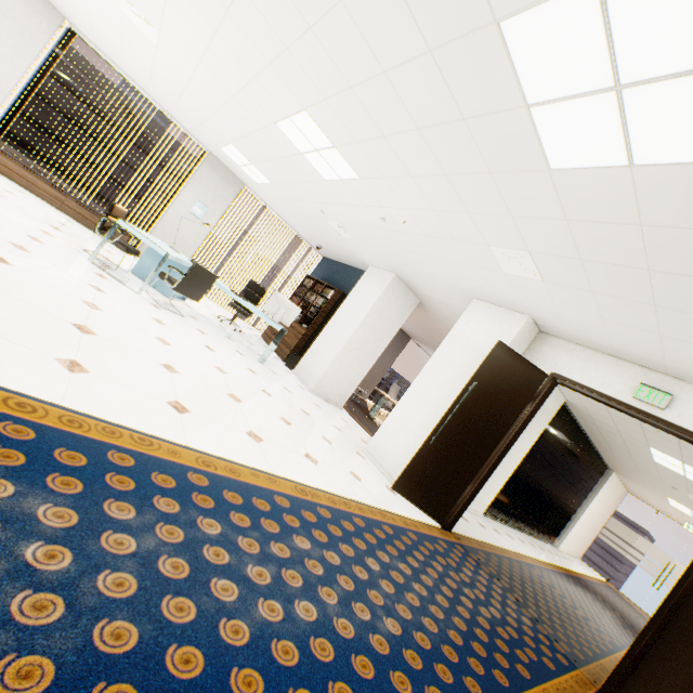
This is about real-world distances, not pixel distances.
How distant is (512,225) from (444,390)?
2.55 m

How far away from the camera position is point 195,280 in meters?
5.40

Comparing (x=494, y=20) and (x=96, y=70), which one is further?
(x=96, y=70)

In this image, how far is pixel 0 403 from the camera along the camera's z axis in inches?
63.1

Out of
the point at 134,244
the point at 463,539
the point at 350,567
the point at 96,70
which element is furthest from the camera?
the point at 96,70

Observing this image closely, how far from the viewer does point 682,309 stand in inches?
109

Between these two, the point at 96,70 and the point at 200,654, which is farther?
the point at 96,70

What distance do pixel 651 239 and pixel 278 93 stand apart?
383 cm

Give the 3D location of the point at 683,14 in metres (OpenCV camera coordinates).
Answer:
(1.33, -1.31, 1.36)

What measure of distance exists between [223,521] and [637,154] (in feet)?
10.1

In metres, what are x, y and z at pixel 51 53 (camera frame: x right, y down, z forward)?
(-5.68, -5.64, 6.67)

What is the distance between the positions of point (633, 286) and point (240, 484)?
3.48 metres

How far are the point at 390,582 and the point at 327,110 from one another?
13.9ft

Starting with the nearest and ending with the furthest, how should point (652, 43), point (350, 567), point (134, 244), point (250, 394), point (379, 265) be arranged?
point (652, 43) → point (350, 567) → point (250, 394) → point (379, 265) → point (134, 244)

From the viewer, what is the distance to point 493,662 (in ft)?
7.85

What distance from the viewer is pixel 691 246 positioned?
88.0 inches

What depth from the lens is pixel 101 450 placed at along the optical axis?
1.75 metres

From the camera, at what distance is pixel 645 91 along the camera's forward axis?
1664mm

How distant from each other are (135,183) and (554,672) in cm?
6623

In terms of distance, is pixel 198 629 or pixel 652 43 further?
pixel 652 43

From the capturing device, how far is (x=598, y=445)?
906 cm

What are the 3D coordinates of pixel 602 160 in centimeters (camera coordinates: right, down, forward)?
(156, -113, 211)

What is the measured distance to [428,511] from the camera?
15.0ft
